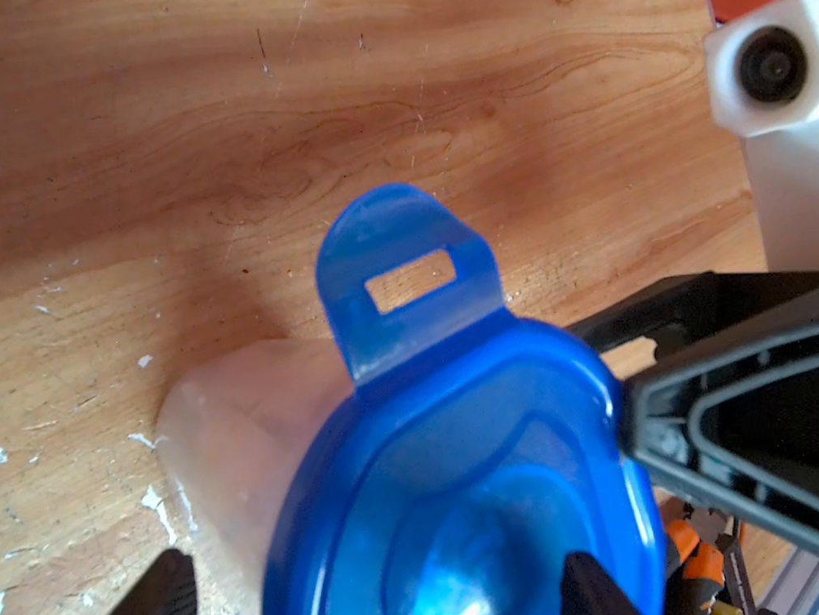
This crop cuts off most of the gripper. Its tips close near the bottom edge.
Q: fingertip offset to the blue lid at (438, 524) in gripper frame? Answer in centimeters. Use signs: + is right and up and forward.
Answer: (+0.9, +0.8, +0.4)
